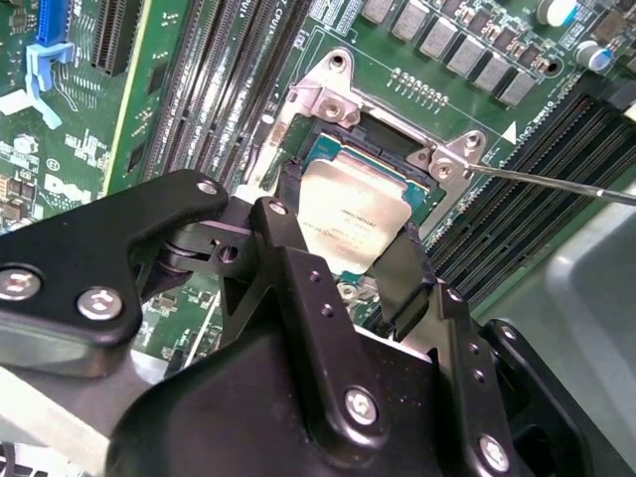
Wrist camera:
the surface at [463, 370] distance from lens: 84 millimetres
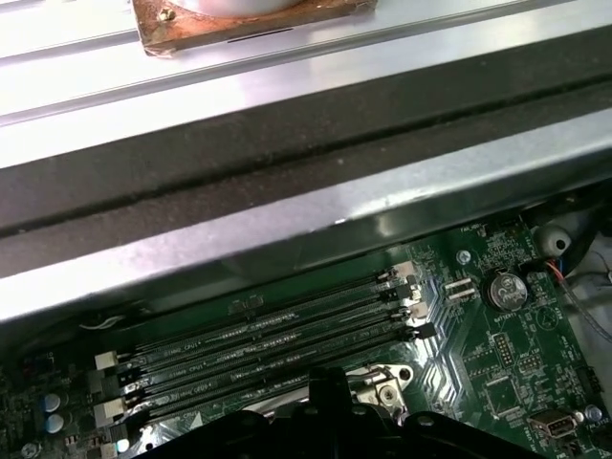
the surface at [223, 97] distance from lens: 239 millimetres
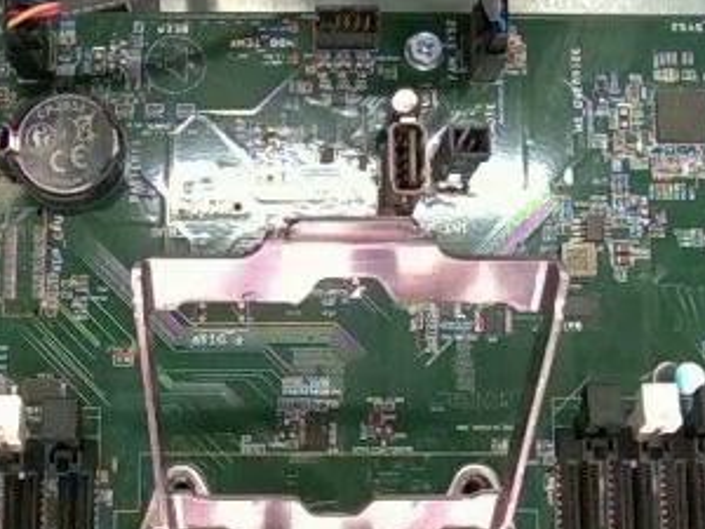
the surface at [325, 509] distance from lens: 172 millimetres
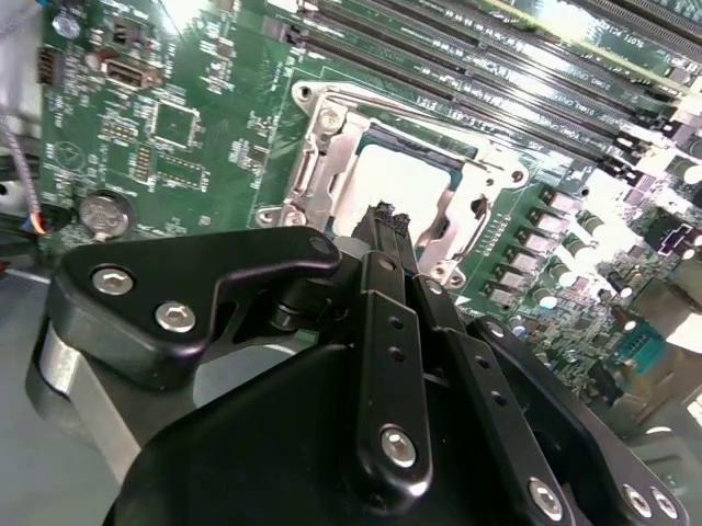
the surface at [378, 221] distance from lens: 155 millimetres
